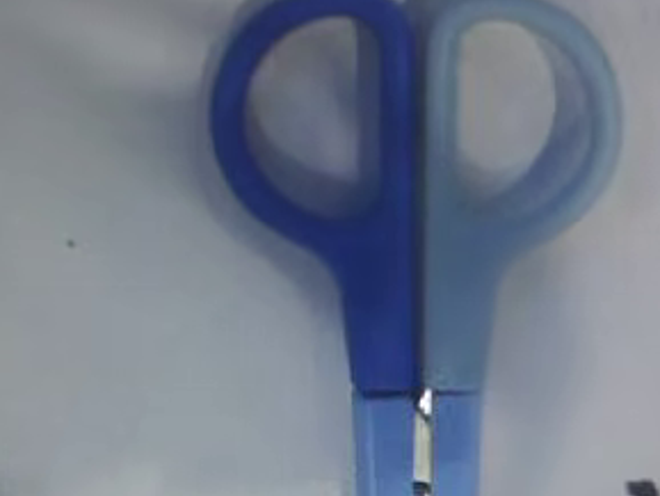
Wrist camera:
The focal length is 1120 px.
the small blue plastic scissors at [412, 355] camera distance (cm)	15.4
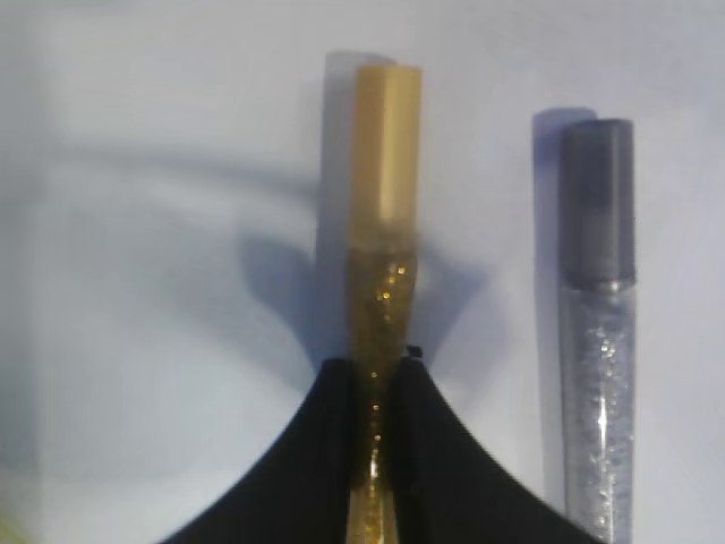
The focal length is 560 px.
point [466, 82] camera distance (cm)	10.6
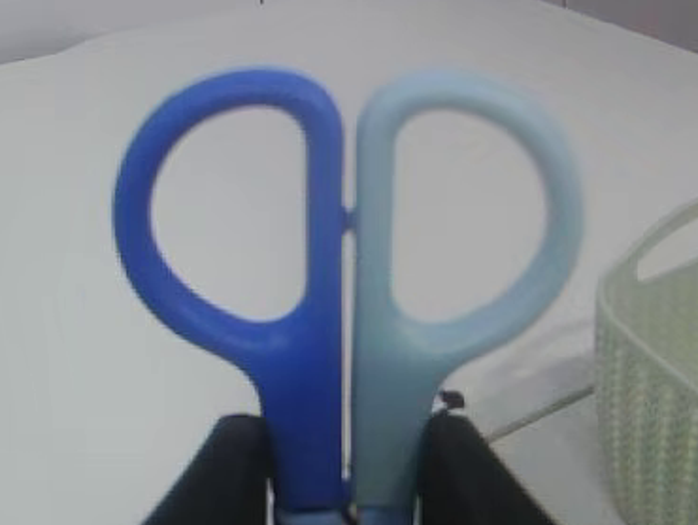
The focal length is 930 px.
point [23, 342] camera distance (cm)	44.5
